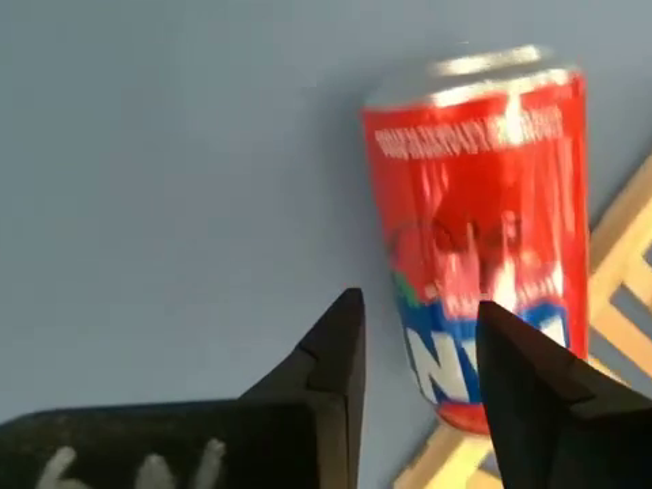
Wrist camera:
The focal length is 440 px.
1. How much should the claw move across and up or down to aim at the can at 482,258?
You'd go 1.7 cm to the right and 0.9 cm up.
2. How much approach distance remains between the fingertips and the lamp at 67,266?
I'd need a view that shows the lamp, and this one doesn't.
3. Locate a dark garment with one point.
I don't see a dark garment.
